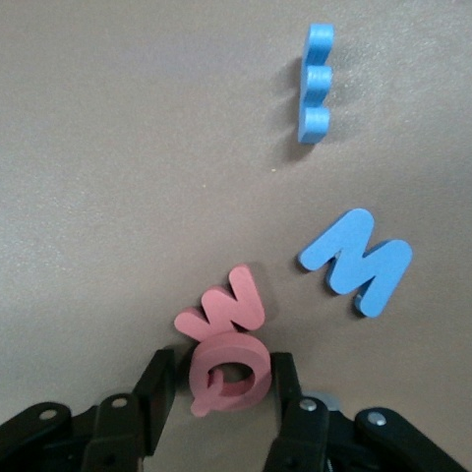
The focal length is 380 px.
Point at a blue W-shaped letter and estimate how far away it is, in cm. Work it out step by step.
Location: (377, 269)
Edge pixels: (325, 230), (395, 286)
Apparent size = sqrt((395 - 325)^2 + (286 - 230)^2) = 90 px
Physical size ≈ 3.5 cm
Depth = focal length * physical size / apparent size = 380 * 3.5 / 90 = 14.8 cm
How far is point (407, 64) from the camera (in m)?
0.147
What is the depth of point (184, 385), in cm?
15.6
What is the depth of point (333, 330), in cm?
15.5
